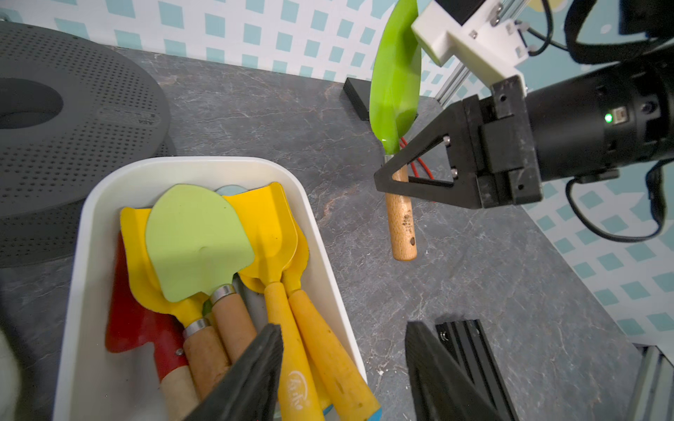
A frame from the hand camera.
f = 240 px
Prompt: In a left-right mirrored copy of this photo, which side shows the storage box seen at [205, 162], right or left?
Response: right

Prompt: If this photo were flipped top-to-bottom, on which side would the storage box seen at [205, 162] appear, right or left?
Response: left

